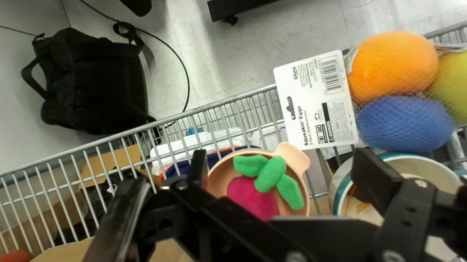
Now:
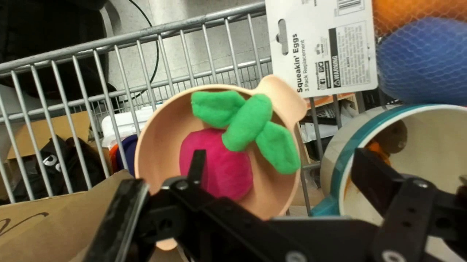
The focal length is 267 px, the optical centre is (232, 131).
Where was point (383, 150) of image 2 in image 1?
hidden
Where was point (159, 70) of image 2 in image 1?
[191, 99]
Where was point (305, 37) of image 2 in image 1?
[306, 108]
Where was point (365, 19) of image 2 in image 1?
[345, 97]
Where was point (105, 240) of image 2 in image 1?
on the gripper
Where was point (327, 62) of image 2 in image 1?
[323, 125]
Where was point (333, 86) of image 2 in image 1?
[329, 141]
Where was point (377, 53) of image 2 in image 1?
[356, 120]
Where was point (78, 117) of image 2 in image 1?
[130, 149]
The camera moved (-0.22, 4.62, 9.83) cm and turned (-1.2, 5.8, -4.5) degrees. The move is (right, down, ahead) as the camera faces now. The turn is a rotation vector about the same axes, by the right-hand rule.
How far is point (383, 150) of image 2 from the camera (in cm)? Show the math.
Same point in image 1: hidden, so can't triangulate
Estimated depth: about 20.8 cm
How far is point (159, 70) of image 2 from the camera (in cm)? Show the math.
Same point in image 1: (191, 99)
Lens distortion: small
Corrected for the turn = (191, 99) rotated by (1.2, -5.8, 4.5) degrees = (166, 88)
Disparity in y = 88 - 70 = 18 px
Pixels from centre = 88 - 131 = -43 px
Depth = (focal length * move down - pixels from centre * move ahead) / disparity = (267 * 4.62 - (-43) * 9.83) / 18 = (1233.54 - (-422.69)) / 18 = 1656.23 / 18 = 92.0 cm
